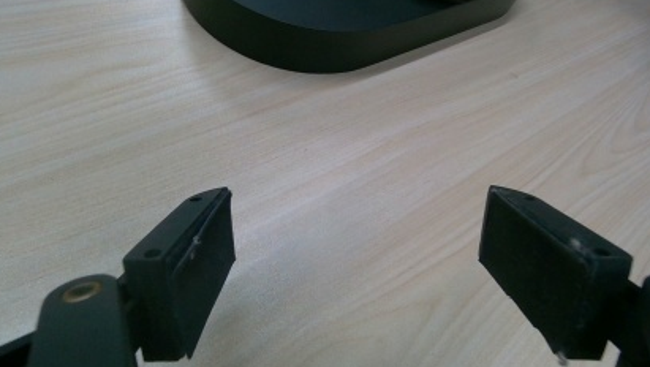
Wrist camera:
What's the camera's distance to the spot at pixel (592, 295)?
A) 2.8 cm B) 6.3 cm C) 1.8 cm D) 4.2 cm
B)
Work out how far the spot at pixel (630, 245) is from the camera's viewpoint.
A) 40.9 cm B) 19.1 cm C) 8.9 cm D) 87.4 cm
B)
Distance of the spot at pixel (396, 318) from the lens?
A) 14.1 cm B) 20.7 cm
A)
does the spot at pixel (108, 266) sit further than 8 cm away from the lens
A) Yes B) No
A)
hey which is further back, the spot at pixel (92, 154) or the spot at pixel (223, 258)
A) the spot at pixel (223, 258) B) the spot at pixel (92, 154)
B)
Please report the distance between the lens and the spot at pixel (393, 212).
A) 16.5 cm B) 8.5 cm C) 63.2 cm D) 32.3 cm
A)
